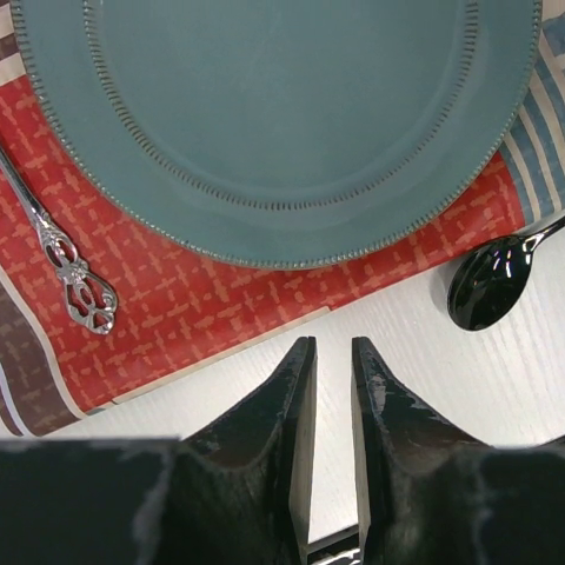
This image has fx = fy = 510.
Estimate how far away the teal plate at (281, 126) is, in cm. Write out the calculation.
True span ≈ 19.6 cm
Edge pixels: (57, 134), (503, 134)
Span in pixels = 503 − 57 = 446 px
Distance = focal length × true span / span in pixels = 510 × 19.6 / 446 = 22.4 cm
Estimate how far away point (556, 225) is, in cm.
25.8
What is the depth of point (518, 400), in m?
0.283
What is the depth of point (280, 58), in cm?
22.8
